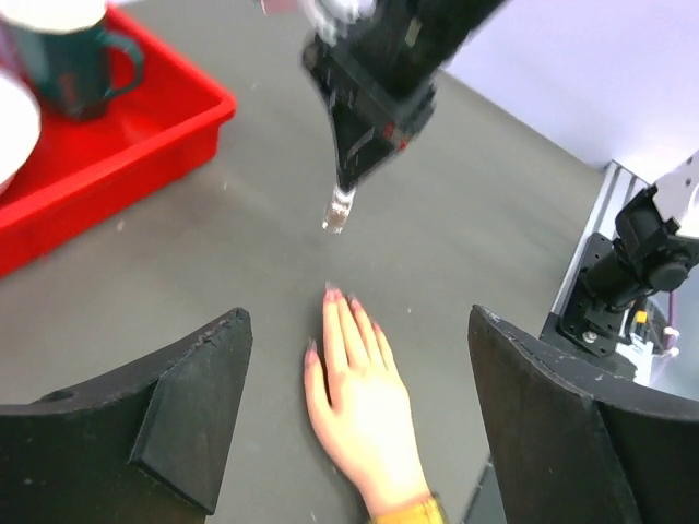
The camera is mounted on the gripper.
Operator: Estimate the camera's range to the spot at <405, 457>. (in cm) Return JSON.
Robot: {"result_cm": 32.2}
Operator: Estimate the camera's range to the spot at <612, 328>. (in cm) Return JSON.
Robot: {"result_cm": 50.0}
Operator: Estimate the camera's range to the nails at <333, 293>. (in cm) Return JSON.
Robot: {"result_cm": 41.3}
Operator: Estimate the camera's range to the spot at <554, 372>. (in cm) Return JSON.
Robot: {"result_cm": 8.9}
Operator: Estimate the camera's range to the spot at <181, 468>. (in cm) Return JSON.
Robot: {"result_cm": 9.3}
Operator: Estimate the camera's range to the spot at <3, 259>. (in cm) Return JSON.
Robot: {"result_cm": 32.9}
